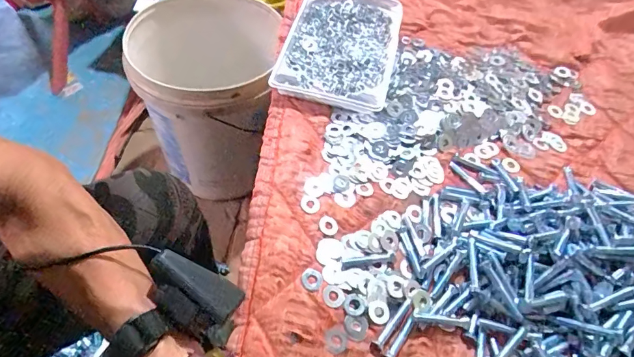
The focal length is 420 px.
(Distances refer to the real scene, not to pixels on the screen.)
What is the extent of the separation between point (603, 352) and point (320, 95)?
0.394 meters

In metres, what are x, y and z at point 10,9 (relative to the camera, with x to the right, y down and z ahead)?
(-0.867, -0.478, 1.117)

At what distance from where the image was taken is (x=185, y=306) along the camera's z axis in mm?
299

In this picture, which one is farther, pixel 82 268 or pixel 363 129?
pixel 363 129

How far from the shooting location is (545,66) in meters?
0.615

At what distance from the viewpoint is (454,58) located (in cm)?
60.5

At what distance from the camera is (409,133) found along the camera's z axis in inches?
20.45

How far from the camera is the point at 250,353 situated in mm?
378

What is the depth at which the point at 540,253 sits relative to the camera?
0.435m

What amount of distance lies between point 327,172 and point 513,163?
23.3 cm

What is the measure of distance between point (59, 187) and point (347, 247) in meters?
0.277

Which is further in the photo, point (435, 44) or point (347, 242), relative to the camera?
point (435, 44)

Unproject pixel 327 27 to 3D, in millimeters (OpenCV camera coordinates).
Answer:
(15, -223, 609)

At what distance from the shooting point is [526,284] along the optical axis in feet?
1.378

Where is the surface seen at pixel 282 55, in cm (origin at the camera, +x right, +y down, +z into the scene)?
(-4.8, -16.7, 55.7)

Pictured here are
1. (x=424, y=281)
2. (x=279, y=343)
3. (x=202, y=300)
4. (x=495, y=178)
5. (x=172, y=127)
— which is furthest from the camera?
(x=172, y=127)

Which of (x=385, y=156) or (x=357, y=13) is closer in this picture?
(x=385, y=156)

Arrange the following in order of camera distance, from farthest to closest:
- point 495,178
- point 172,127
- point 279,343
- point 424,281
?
point 172,127, point 495,178, point 424,281, point 279,343

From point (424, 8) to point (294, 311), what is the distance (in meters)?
0.512

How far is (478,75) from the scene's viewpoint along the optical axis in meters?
0.589

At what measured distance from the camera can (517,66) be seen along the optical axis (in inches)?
23.89

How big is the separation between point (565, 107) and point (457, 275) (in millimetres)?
311

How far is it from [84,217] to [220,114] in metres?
0.411
